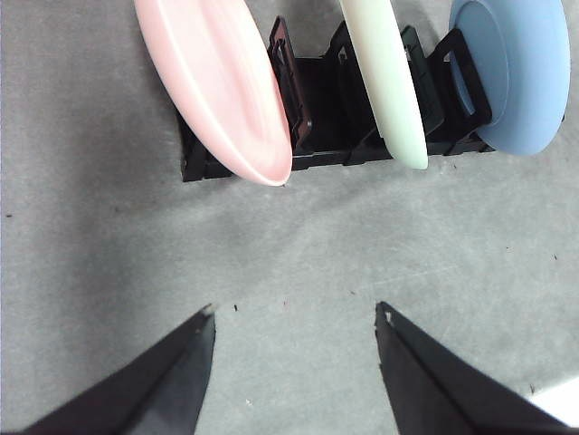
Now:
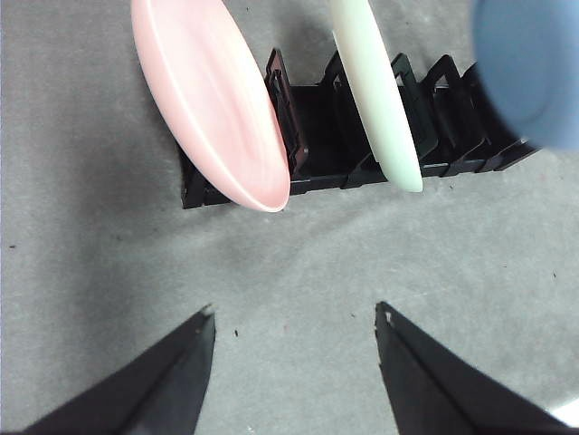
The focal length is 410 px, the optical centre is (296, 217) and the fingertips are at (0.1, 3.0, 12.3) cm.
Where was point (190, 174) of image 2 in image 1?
[190, 145]
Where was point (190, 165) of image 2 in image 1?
[190, 135]
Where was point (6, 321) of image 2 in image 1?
[3, 290]
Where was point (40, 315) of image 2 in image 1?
[37, 285]
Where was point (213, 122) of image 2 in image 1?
[214, 92]
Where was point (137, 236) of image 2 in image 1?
[136, 208]
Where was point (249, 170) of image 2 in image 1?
[251, 142]
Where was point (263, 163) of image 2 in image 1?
[265, 136]
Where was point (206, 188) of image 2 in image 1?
[207, 160]
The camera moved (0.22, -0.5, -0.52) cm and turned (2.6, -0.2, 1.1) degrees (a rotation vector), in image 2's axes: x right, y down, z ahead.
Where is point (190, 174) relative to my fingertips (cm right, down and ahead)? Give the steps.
Same point in image 1: (190, 145)
Lens distortion: small
Without the rotation = (190, 145) rotated by (-2.6, 0.2, -1.1) degrees = (191, 166)
Disparity in y = 166 - 174 = -8 px, too small to triangulate
Estimated depth: about 32.5 cm
Right of the camera = (x - centre x) * depth / focal length = (190 - 296) * 32.5 / 410 = -8.4 cm
Down from the camera = (y - centre y) * depth / focal length = (174 - 217) * 32.5 / 410 = -3.4 cm
From the fingertips = (right, down, depth) - fingertips = (-8.4, -3.4, 32.5) - (0.1, 3.0, 12.3) = (-8.5, -6.4, 20.2) cm
Between the fingers? no
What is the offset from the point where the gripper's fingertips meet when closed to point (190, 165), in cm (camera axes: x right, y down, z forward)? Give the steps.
Same point in image 1: (190, 135)
Lens distortion: small
Without the rotation = (190, 135) rotated by (-2.6, 0.2, -1.1) degrees = (191, 156)
Disparity in y = 156 - 165 = -9 px, too small to triangulate
Estimated depth: about 32.4 cm
Right of the camera = (x - centre x) * depth / focal length = (190 - 296) * 32.4 / 410 = -8.4 cm
Down from the camera = (y - centre y) * depth / focal length = (165 - 217) * 32.4 / 410 = -4.1 cm
From the fingertips = (right, down, depth) - fingertips = (-8.4, -4.1, 32.4) - (0.1, 3.0, 12.3) = (-8.5, -7.1, 20.1) cm
Between the fingers? no
